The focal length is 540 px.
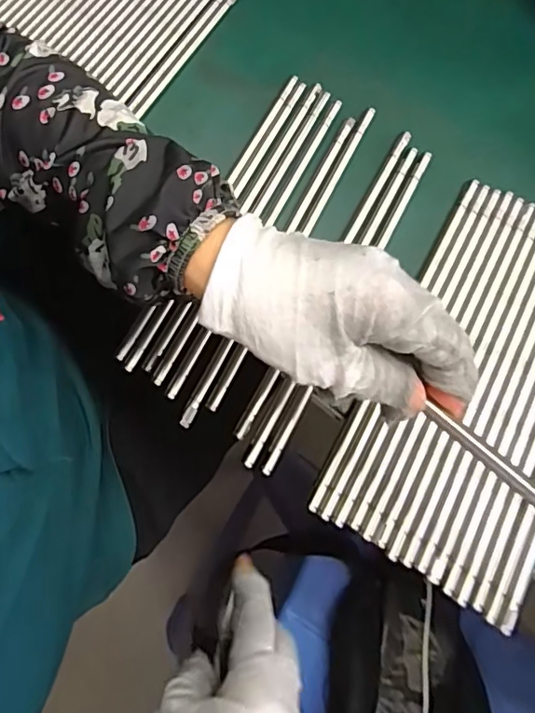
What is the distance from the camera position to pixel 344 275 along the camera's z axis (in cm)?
22.6

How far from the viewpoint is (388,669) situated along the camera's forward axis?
2.069 feet

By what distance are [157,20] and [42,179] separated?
0.22m

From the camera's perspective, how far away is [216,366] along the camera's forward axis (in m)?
0.35

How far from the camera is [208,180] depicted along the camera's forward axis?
233 millimetres

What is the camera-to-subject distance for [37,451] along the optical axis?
282 mm

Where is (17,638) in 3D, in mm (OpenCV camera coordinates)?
(-102, 103, 251)

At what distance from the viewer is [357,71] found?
15.23 inches

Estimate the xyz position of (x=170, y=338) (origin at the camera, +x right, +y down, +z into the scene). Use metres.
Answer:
(-0.063, -0.016, 0.345)

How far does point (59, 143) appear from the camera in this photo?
0.765 feet

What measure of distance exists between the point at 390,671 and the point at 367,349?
47.1 centimetres

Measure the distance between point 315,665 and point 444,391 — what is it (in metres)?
0.47

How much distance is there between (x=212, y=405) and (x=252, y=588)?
0.10 metres

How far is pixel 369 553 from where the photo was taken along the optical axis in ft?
2.09

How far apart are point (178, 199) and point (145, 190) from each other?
0.058ft

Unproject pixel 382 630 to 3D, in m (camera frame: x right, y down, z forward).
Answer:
(0.097, 0.228, 0.633)

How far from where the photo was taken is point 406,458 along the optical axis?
36.4cm

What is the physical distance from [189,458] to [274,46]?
35.4 cm
